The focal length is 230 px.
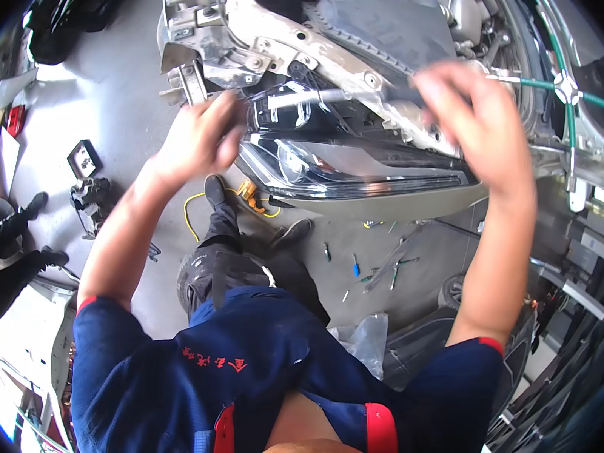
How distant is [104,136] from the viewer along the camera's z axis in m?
0.895

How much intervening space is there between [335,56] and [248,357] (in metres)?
0.451

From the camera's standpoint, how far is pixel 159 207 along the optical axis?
254 millimetres

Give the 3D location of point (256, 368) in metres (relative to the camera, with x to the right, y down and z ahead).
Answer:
(-0.048, 0.149, 0.207)

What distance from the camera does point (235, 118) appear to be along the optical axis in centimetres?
22.8

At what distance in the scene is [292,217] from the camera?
1.406 metres

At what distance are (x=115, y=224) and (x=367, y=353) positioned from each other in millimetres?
1717

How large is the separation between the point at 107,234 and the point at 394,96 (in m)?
0.348

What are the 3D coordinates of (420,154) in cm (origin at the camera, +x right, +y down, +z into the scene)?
(22.2, -13.6, 37.9)

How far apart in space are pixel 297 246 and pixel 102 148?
1.357 m

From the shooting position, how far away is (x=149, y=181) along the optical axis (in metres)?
0.234

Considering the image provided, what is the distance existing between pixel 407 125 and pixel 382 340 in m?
1.711

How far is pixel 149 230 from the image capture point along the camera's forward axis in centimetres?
26.1

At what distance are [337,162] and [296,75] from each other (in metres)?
0.230

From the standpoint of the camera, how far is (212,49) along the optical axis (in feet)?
0.944

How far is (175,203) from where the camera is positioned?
3.729ft

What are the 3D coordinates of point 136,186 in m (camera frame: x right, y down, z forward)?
(-0.209, -0.052, 0.236)

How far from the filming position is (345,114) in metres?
0.366
